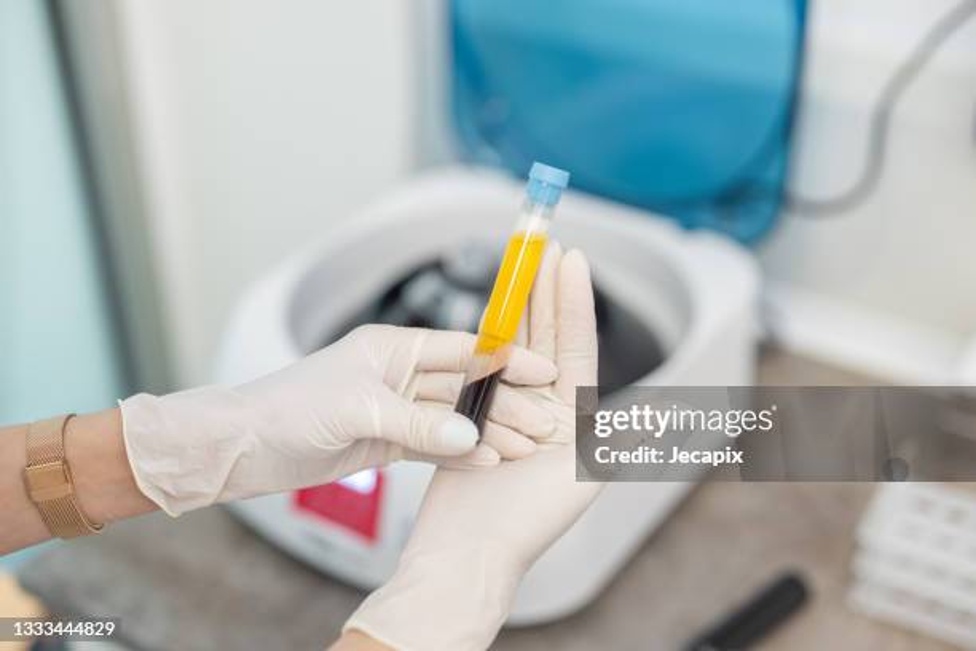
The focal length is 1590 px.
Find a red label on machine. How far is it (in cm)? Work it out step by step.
Pixel: (346, 503)
Opposite edges: (295, 500), (378, 505)
Span in pixels = √((378 − 295)² + (505 − 500)²) = 83 px
Physical span ≈ 4.7 cm
Depth = focal length × physical span / span in pixels = 1590 × 4.7 / 83 = 90.0 cm
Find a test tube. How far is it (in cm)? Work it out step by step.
Pixel: (509, 291)
Opposite edges: (471, 418), (550, 169)
Span in pixels = √((550 − 471)² + (418 − 169)²) = 261 px
Physical span ≈ 11.6 cm
Depth = focal length × physical span / span in pixels = 1590 × 11.6 / 261 = 70.7 cm
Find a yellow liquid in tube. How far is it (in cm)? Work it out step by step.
Pixel: (511, 291)
Opposite edges: (487, 353), (533, 233)
Span in pixels = √((533 − 487)² + (353 − 233)²) = 129 px
Physical span ≈ 5.7 cm
Depth = focal length × physical span / span in pixels = 1590 × 5.7 / 129 = 70.3 cm
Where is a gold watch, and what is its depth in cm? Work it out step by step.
Pixel: (55, 481)
Opposite edges: (39, 422), (69, 536)
Span in pixels = √((69 − 39)² + (536 − 422)²) = 118 px
Physical span ≈ 5.6 cm
Depth = focal length × physical span / span in pixels = 1590 × 5.6 / 118 = 75.5 cm
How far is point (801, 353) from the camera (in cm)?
110.8
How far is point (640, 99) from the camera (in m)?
1.092
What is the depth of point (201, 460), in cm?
74.1
